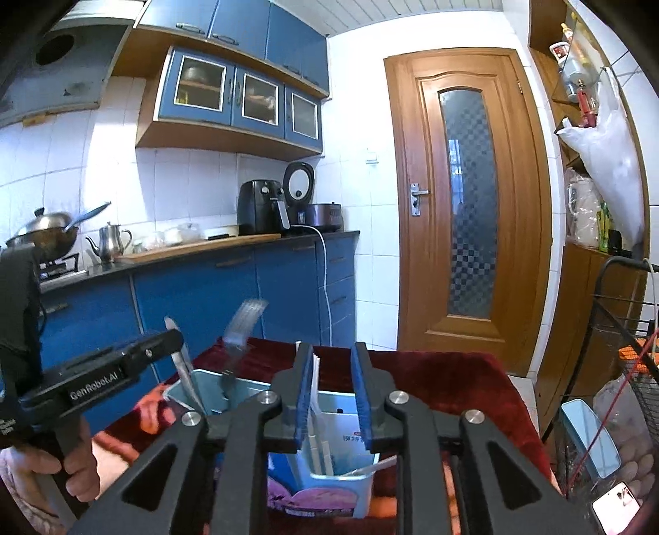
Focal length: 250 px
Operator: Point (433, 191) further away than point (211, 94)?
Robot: yes
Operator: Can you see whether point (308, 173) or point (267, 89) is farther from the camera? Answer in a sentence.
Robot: Point (308, 173) is further.
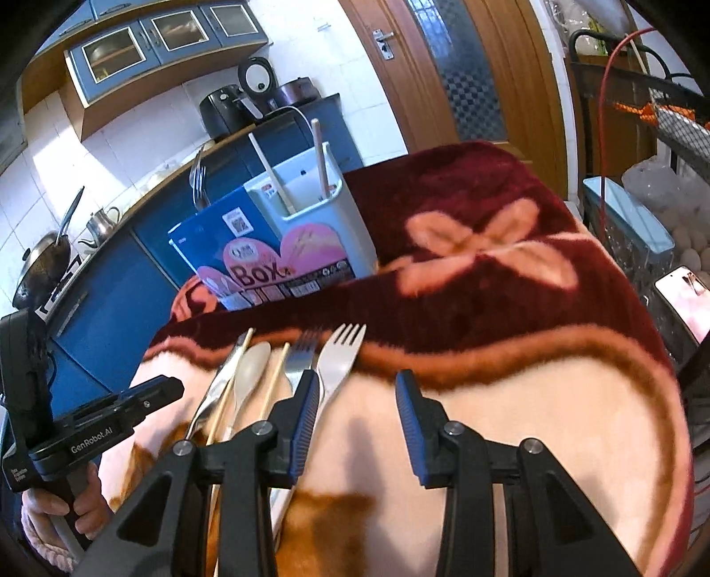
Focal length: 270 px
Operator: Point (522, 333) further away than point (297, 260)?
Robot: no
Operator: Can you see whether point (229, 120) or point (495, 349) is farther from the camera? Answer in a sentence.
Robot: Point (229, 120) is further.
